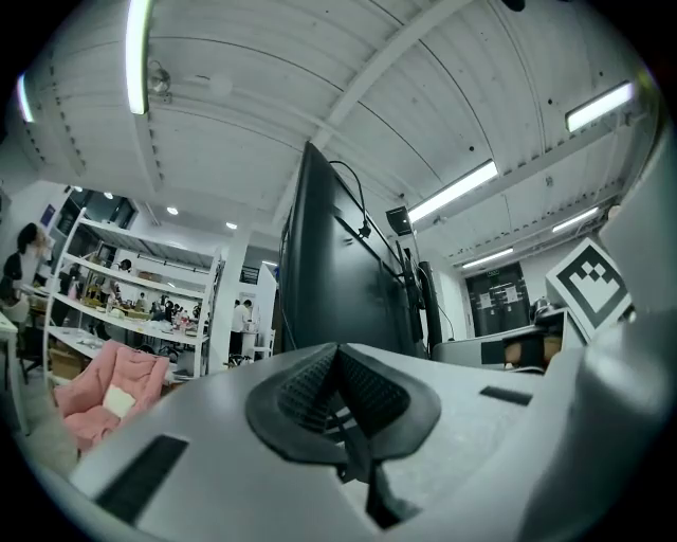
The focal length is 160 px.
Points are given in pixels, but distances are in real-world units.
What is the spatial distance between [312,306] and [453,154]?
2.112 metres

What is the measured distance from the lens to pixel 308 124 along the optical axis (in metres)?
1.154

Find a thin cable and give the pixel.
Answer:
[360, 188]

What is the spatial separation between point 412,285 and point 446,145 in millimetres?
1781

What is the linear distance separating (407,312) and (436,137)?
5.646ft

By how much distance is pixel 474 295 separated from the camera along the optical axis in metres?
4.268

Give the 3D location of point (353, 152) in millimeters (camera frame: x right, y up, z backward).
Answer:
(173, 1178, -1417)

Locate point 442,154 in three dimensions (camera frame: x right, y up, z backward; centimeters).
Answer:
(113.1, 122.3, -130.3)

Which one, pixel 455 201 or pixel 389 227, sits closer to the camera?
pixel 455 201

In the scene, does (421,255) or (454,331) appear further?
(421,255)

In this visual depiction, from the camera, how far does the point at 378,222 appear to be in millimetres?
2485

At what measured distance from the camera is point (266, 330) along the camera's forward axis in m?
3.607

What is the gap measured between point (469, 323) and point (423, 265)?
5244 mm

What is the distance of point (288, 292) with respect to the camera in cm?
19.3

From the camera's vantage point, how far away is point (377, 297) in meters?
0.369

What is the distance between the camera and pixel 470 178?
1.116 meters

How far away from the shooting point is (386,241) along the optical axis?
633mm

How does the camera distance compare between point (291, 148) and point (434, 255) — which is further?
point (434, 255)
